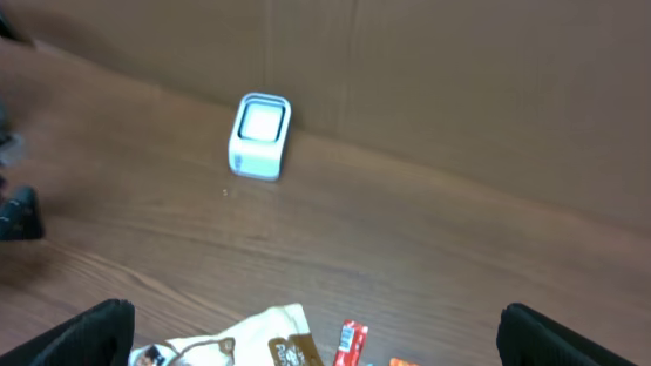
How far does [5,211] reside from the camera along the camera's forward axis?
422 millimetres

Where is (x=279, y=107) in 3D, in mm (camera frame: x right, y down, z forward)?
(-79, -131, 657)

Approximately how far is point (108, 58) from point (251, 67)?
366mm

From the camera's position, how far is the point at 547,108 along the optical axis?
21.96 inches

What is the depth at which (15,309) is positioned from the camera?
502mm

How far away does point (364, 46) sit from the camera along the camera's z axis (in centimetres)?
58.5

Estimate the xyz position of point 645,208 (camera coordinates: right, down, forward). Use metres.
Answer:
(0.522, 0.041, 0.625)

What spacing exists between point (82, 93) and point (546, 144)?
2.875 ft

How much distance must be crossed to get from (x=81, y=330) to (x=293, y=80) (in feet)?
2.111

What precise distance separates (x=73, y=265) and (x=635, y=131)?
82.8 cm

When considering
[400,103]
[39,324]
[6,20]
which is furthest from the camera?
[6,20]

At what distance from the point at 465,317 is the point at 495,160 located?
10.78 inches

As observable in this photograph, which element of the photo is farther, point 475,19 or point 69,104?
point 69,104

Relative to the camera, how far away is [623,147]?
0.562 m

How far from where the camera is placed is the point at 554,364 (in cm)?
7.4

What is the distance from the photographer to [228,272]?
559mm

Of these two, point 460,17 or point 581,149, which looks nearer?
point 460,17

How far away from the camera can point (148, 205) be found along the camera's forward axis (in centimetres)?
61.9

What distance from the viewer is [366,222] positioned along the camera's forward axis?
2.080ft

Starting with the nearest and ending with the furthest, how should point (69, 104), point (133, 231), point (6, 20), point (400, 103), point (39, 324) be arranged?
point (39, 324) → point (133, 231) → point (400, 103) → point (69, 104) → point (6, 20)

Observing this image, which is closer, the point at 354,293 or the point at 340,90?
the point at 354,293

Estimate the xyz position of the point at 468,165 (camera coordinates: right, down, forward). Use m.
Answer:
(0.257, -0.030, 0.688)

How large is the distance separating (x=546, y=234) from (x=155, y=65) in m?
0.811
